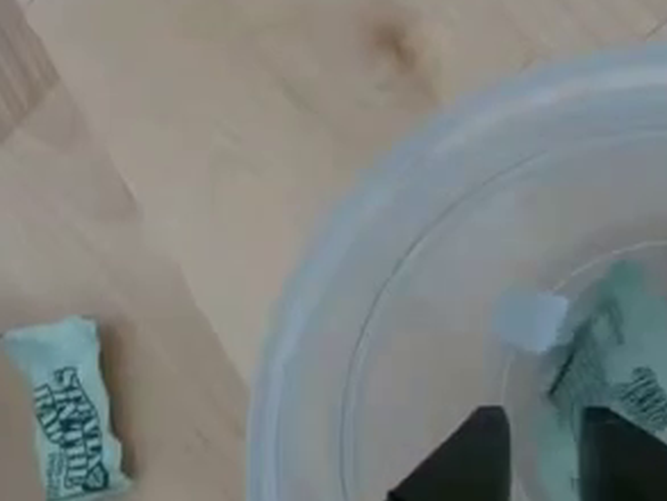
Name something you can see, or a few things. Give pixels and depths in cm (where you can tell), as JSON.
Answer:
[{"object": "packet", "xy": [633, 372], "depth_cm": 11.1}, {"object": "clear bin", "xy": [385, 215]}]

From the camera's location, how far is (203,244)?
17.8 cm

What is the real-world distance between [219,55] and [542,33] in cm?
7.4

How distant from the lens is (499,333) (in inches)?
5.24

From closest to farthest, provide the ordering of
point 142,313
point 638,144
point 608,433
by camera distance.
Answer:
point 608,433 < point 638,144 < point 142,313

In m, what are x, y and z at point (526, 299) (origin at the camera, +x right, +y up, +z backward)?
(0.035, -0.009, -0.130)

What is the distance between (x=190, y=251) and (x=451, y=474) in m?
0.114

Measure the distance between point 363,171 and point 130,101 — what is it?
0.210ft

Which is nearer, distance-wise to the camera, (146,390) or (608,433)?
(608,433)

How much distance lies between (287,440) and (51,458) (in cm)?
7.6

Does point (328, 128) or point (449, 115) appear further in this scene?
point (328, 128)

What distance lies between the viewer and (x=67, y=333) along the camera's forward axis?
198 millimetres

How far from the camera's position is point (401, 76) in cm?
15.2

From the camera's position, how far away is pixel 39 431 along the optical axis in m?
0.203

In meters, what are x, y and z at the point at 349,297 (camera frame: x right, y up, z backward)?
(0.004, -0.010, -0.151)

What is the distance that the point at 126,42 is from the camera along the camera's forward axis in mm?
187

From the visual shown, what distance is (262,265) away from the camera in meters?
0.169

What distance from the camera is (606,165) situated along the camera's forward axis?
0.407 ft
